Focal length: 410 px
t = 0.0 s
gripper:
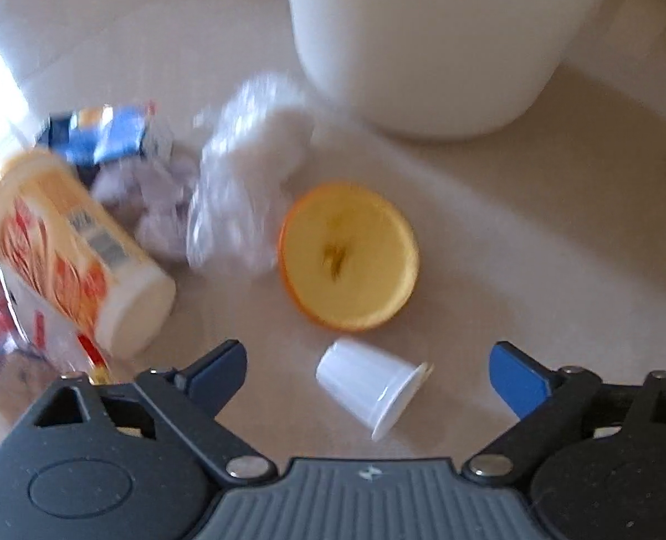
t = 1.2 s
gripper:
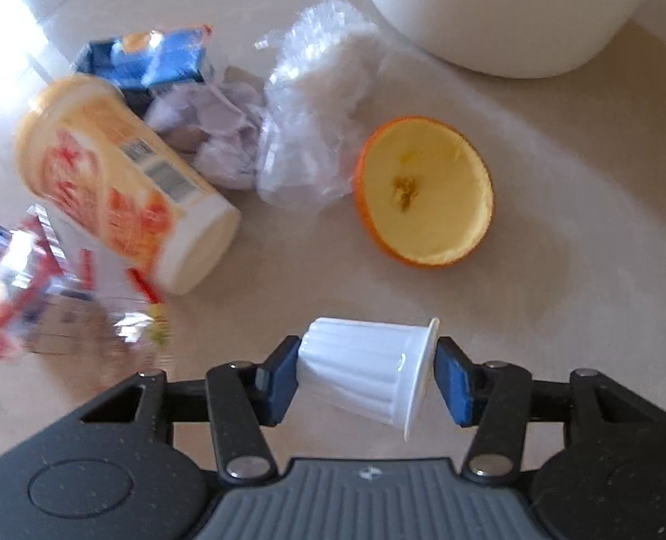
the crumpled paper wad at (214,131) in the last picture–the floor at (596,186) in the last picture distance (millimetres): 228
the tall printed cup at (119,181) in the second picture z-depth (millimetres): 174
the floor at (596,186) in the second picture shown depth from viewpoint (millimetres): 212
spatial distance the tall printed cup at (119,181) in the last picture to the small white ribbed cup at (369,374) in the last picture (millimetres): 142
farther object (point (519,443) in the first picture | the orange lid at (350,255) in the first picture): orange lid at (350,255) in the first picture
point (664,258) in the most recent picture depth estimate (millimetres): 200
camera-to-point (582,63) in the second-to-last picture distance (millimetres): 281
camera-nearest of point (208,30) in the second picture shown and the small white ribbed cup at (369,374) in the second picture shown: small white ribbed cup at (369,374) in the second picture shown
